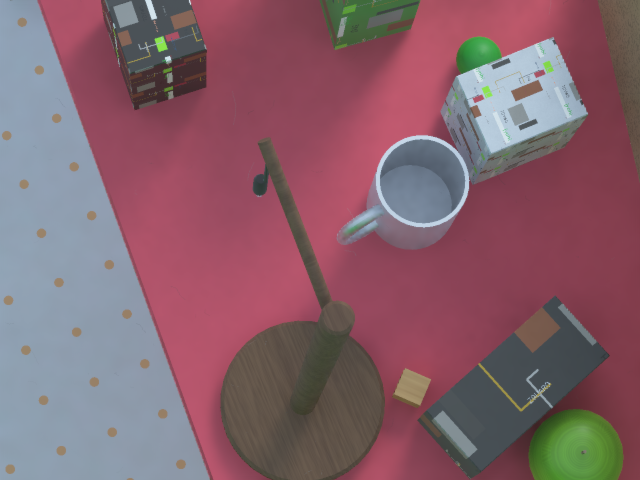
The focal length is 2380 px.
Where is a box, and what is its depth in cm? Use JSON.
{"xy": [513, 387], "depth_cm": 178.9}
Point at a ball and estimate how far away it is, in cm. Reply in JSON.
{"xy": [476, 53], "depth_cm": 187.3}
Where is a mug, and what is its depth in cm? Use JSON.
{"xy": [413, 193], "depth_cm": 188.4}
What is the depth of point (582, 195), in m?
1.89
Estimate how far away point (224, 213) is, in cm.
187.8
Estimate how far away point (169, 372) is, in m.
2.53
